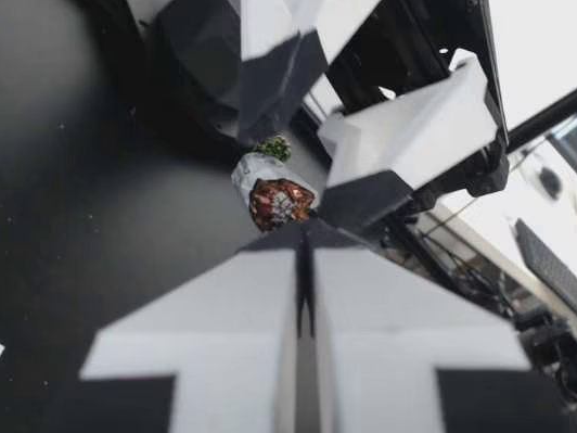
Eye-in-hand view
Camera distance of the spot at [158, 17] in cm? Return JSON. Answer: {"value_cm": 61.5}
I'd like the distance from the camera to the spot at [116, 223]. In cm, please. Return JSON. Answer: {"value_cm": 46.6}
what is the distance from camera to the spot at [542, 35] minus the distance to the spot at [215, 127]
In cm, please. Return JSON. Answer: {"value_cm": 17.2}
